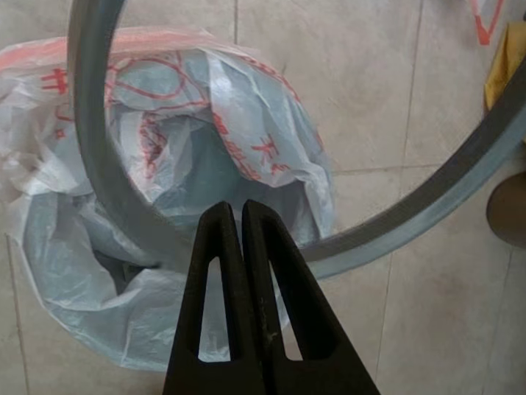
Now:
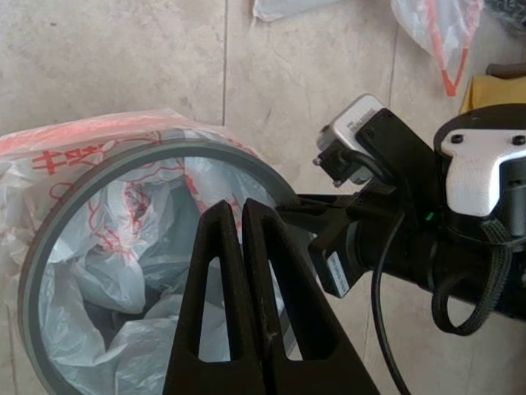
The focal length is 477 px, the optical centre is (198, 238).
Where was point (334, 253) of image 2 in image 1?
moved
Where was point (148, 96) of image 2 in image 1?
hidden
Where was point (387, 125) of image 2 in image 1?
moved
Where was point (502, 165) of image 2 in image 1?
moved
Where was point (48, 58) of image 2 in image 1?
[43, 9]
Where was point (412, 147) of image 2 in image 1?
moved
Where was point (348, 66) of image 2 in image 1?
[371, 13]
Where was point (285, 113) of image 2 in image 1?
[301, 66]
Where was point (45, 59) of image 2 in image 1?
[41, 10]
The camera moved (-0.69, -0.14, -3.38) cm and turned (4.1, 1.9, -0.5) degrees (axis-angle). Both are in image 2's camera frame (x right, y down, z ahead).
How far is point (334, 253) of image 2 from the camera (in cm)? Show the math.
In image 1: it moved, so can't triangulate
Depth by eye ≈ 30.8 cm
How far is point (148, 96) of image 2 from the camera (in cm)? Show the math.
In image 1: hidden, so can't triangulate
Depth by eye ≈ 63.7 cm
